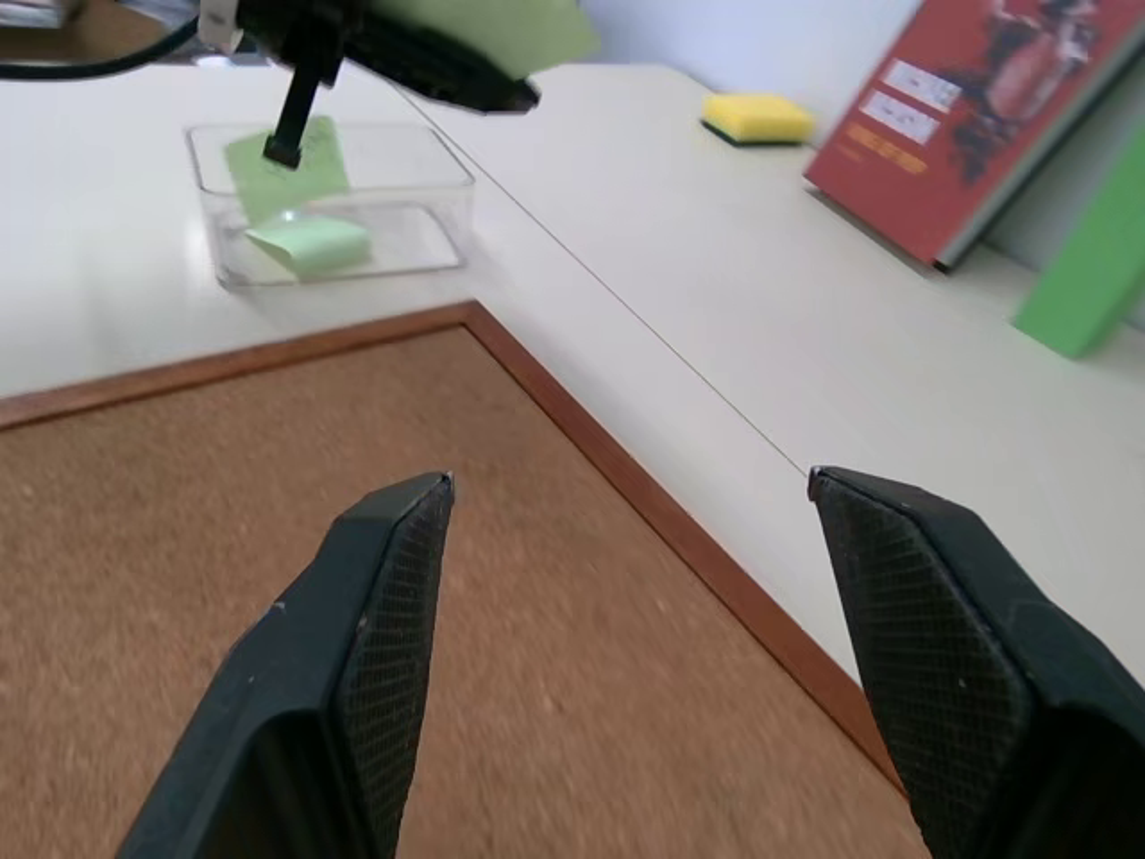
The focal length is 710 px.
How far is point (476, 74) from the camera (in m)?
0.259
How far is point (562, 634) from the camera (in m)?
0.234
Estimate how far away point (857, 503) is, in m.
0.090
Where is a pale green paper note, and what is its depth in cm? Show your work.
Pixel: (312, 246)
Edge pixels: (268, 254), (368, 234)
Size in pixels = √((368 - 268)² + (254 - 234)²) = 102 px
True size ≈ 5.5 cm
Depth = focal length × true size / size in pixels = 710 × 5.5 / 102 = 38.3 cm
